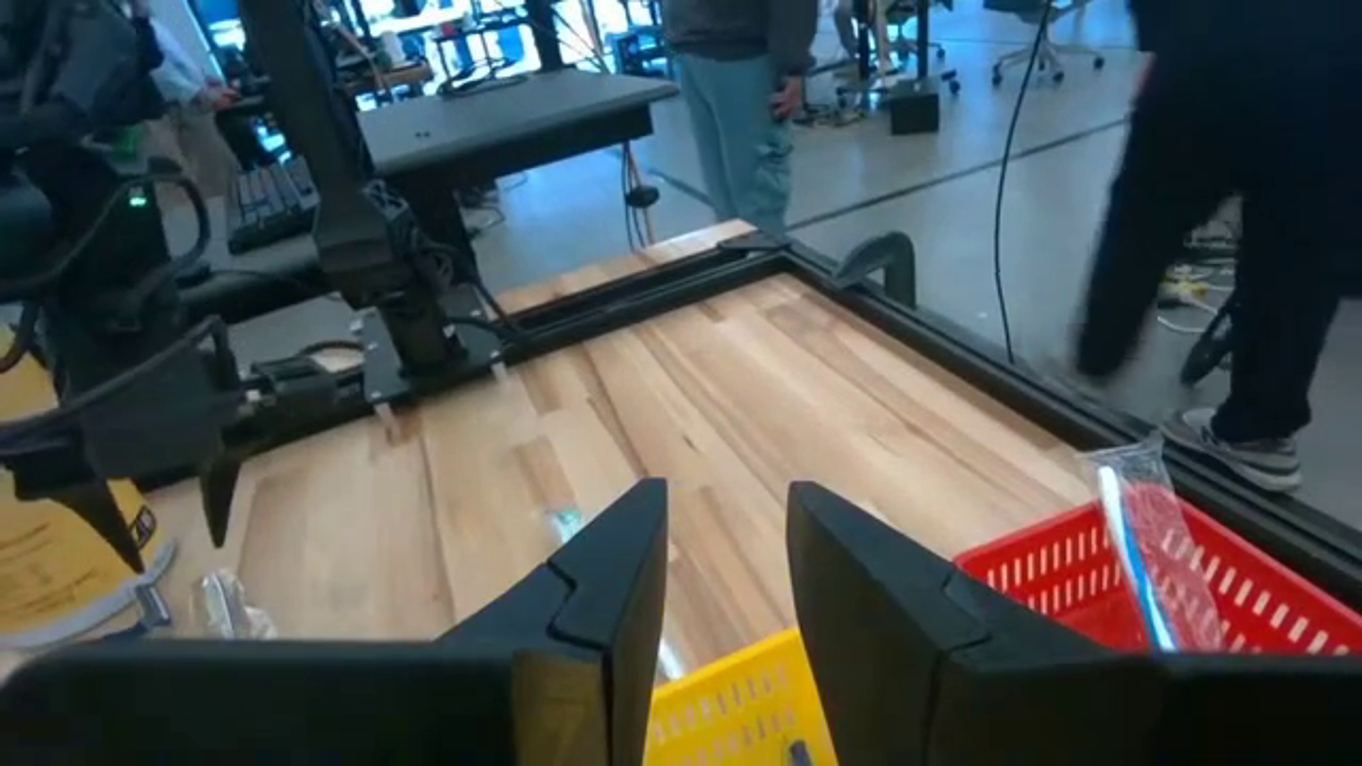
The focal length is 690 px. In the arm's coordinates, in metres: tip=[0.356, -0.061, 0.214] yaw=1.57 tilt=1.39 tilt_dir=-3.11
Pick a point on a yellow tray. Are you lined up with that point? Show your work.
Yellow tray: pixel (735, 713)
Spot straight below the gripper: below the image
Gap right in the image ≈ -0.020 m
Gap up in the image ≈ 0.093 m
Image right, in the arm's axes = (cos(yaw), sin(yaw)) = (cos(1.57), sin(1.57)) = (0.001, 1.000)
Image up, in the arm's axes = (-sin(yaw), cos(yaw)) = (-1.000, 0.001)
Move = gap right × image right + gap up × image up = -0.020 × (0.001, 1.000) + 0.093 × (-1.000, 0.001) = (-0.093, -0.020) m
Goal = tip + move = (0.356, -0.061) + (-0.093, -0.020) = (0.263, -0.081) m
Distance to move = √((-0.093)² + (-0.020)²) = 0.095 m
Lined up (within 0.02 m)? 0.095 ≥ 0.02, so no
